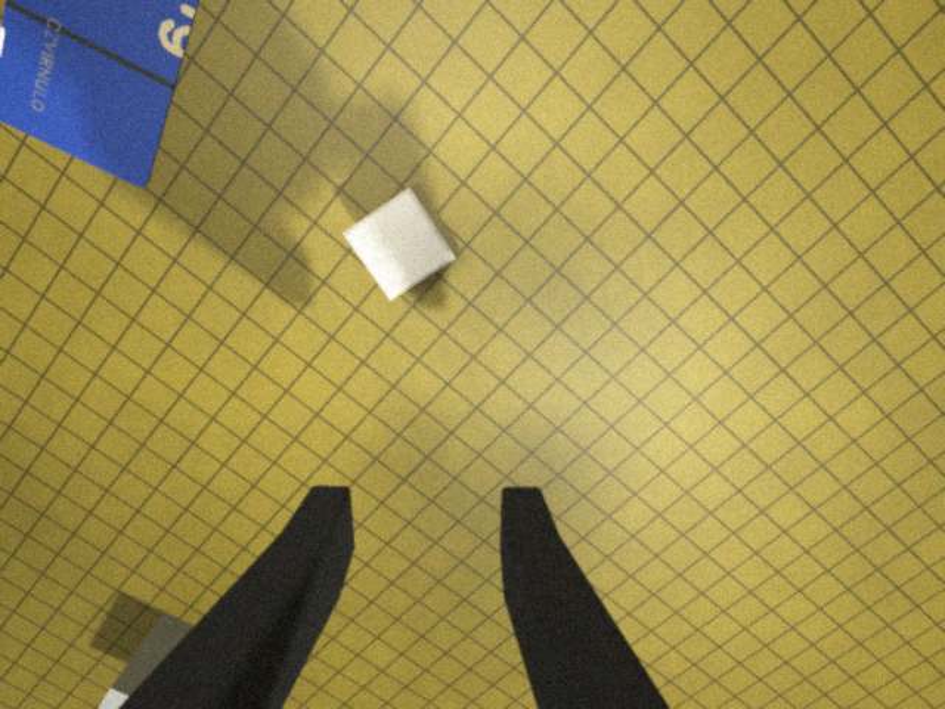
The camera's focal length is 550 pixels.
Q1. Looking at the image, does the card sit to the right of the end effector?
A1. no

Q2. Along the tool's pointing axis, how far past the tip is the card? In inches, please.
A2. about 3.5 in

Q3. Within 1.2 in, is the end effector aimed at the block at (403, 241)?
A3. no

